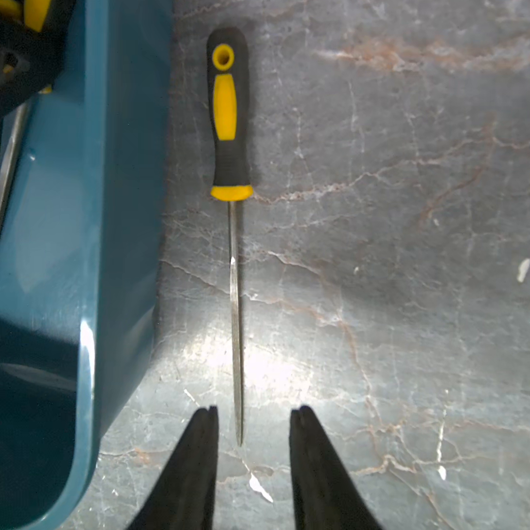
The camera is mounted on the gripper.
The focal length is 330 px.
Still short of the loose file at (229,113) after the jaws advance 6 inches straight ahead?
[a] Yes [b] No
[b]
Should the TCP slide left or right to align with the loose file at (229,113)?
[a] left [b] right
[a]
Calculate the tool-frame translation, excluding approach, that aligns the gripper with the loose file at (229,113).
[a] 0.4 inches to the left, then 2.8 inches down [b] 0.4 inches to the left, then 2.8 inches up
[b]
